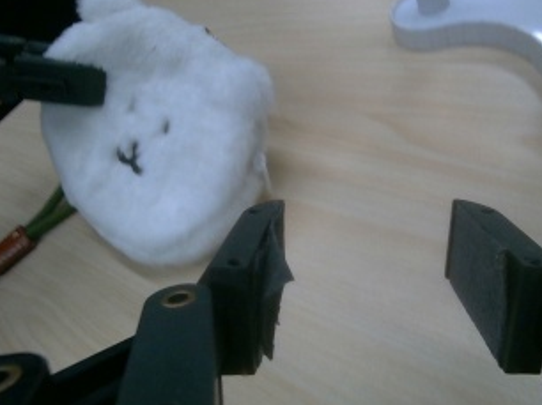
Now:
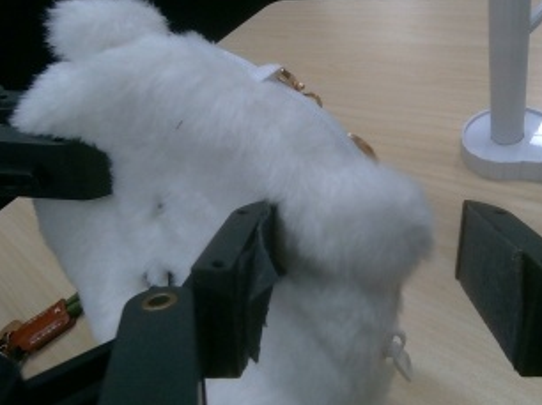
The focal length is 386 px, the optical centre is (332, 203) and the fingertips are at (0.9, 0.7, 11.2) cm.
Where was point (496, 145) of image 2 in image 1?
[424, 16]
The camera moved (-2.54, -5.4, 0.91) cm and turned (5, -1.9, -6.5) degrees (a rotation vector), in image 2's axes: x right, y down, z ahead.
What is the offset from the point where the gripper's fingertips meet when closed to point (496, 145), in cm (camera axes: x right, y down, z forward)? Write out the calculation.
Same point in image 1: (424, 16)
Lens distortion: small
Corrected for the turn = (424, 16) rotated by (-5, 1.9, 6.5) degrees = (452, 66)
Parallax in y = 66 - 145 = -79 px
Pixels from centre = 66 - 203 = -137 px
Depth = (focal length · move down - pixels from centre · move ahead) / parallax = (386 · (-5.4) - (-137) · 0.91) / (-79) = (-2084.4 - (-124.67)) / (-79) = -1959.73 / (-79) = 24.8 cm
Right of the camera = (x - centre x) · depth / focal length = (496 - 332) · 24.8 / 386 = 10.5 cm
Down from the camera = (y - centre y) · depth / focal length = (145 - 203) · 24.8 / 386 = -3.7 cm
Offset = (right, down, depth) - fingertips = (10.5, -3.7, 24.8) - (0.9, 0.7, 11.2) = (9.6, -4.4, 13.6) cm
Between the fingers? no
